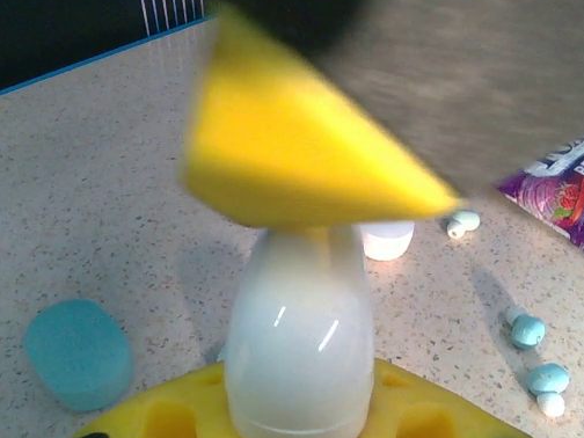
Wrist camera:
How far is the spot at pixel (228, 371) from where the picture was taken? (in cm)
6.1 cm
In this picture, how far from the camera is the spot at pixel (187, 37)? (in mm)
599 mm
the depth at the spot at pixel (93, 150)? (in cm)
38.9 cm
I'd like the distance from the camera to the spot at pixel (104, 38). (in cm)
57.6 cm
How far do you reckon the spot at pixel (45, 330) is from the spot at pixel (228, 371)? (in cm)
20.2 cm
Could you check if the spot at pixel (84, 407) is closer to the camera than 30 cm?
yes
